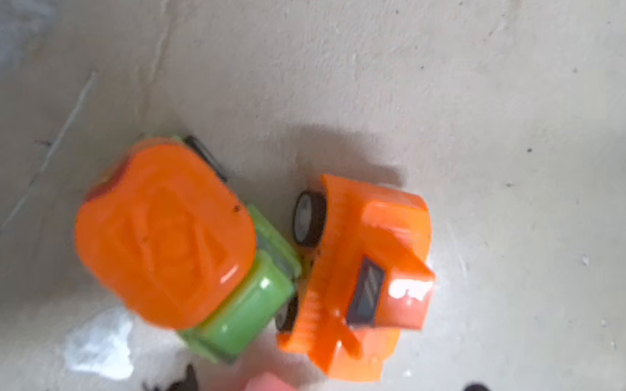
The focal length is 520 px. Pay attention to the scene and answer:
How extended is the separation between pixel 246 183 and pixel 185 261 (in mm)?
37

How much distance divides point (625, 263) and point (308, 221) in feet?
0.391

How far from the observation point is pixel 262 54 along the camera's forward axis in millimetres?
120

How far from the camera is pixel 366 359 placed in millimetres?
124

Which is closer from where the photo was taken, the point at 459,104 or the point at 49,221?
the point at 49,221

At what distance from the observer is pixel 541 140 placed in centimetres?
15.2

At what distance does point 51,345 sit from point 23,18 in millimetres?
69

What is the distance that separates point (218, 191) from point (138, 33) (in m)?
0.041

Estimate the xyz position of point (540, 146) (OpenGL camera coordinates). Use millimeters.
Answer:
(68, 15, -152)

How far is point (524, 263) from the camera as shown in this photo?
6.43 inches

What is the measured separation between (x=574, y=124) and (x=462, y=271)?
0.179 ft

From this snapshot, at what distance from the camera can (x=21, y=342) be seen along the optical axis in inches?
4.86

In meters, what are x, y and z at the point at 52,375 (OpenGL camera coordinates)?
(-0.060, -0.038, -0.128)

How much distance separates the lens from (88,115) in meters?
0.113

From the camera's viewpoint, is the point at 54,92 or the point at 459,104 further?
the point at 459,104

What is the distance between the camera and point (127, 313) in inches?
5.08

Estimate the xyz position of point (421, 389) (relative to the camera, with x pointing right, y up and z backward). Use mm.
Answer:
(33, -54, -164)

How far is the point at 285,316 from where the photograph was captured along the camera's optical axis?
13.0 cm

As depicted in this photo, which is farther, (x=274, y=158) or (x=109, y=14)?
(x=274, y=158)

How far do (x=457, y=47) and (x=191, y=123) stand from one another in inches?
2.83

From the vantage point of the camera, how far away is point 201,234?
9.4 centimetres
